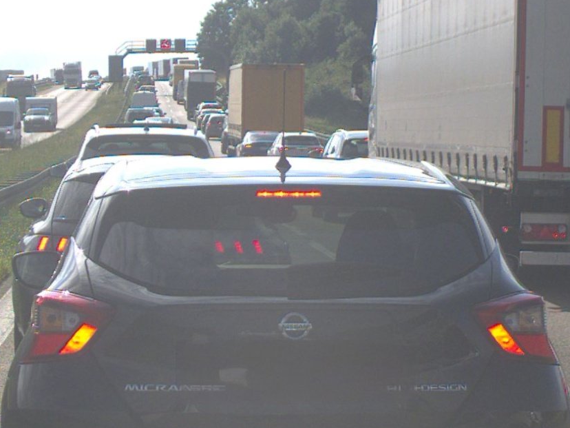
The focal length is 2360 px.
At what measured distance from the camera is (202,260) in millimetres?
6738

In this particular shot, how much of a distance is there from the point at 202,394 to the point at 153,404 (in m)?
0.15

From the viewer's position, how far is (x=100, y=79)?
22.6 ft

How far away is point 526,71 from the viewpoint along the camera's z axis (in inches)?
898

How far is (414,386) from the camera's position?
21.0 feet

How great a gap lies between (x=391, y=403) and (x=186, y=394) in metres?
0.58

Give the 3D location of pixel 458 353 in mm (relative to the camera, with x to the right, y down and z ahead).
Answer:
(494, 395, 6760)

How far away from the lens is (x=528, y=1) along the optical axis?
22632 millimetres

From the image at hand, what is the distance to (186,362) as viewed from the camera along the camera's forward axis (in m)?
6.74

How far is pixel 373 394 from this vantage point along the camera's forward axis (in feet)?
21.9

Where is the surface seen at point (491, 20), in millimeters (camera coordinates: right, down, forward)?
(2209, -2064, 25396)

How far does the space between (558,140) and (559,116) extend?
8.7 inches

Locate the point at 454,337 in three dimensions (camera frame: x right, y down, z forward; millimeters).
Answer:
(484, 350, 6760)

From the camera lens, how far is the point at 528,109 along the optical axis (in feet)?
73.6

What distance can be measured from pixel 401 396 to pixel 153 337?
731mm

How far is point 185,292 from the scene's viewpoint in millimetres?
6739
